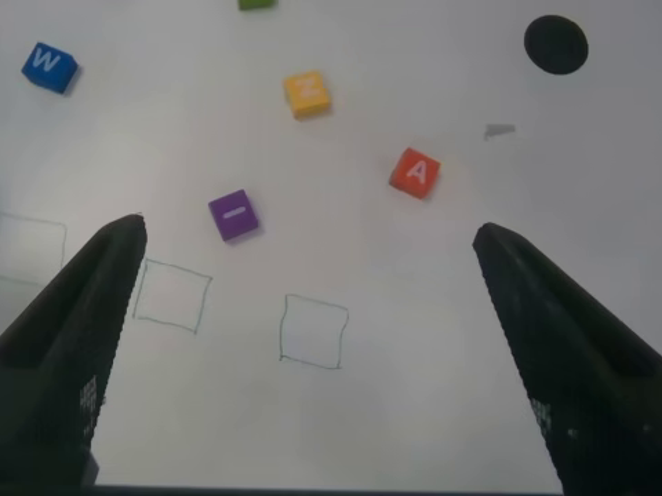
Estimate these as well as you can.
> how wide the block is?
0.035 m.
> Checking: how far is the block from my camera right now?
0.355 m.
